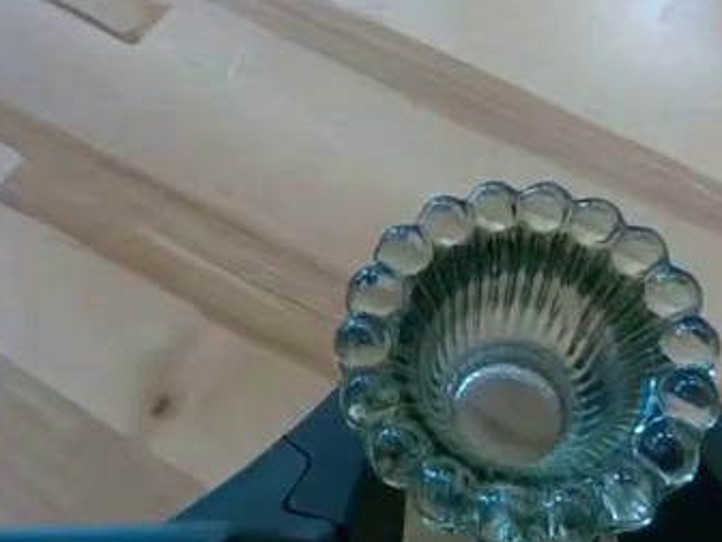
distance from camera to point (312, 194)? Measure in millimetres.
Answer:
~185mm
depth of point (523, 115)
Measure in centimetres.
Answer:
~18.8cm
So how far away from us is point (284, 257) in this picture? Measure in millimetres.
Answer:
~179mm
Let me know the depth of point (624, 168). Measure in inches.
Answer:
~7.0in
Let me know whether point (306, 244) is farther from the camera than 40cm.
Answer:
no
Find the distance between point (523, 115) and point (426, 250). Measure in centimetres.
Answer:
~12.4cm
